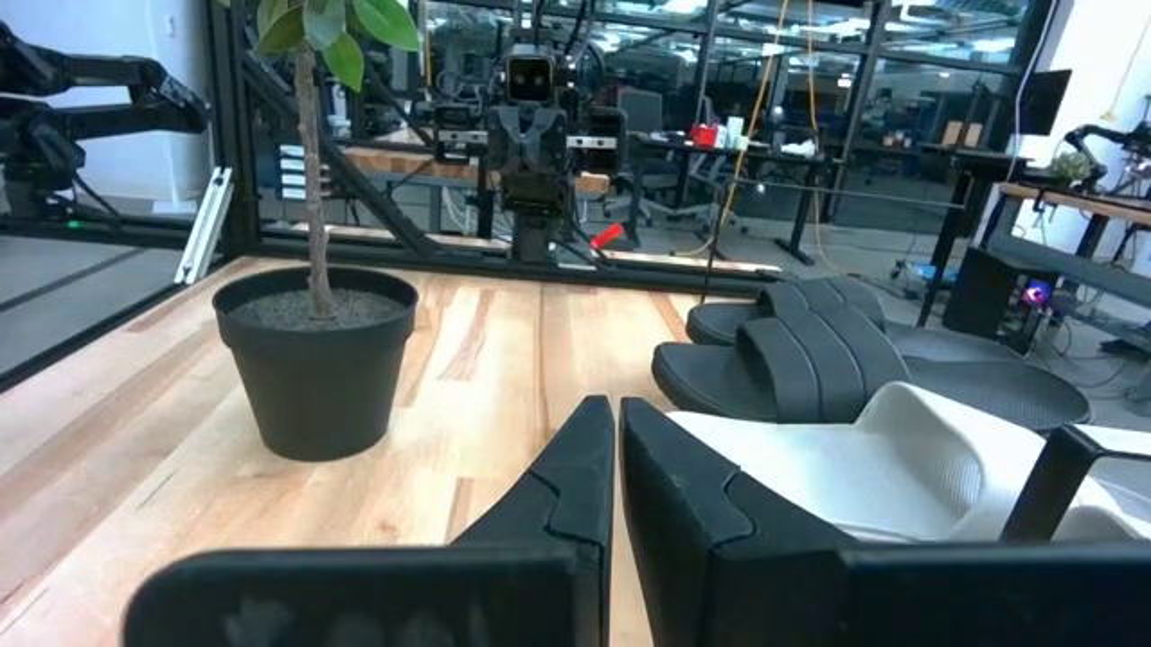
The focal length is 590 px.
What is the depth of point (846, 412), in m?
0.35
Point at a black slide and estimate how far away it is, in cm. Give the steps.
Pixel: (810, 362)
Opposite edges: (653, 360), (1045, 371)
Apparent size = √((1045 − 653)² + (371 − 360)²) = 392 px
True size ≈ 26.9 cm
Distance = focal length × true size ÷ apparent size = 590 × 26.9 ÷ 392 = 40.5 cm
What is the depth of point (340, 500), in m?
0.34
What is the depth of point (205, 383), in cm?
44.3
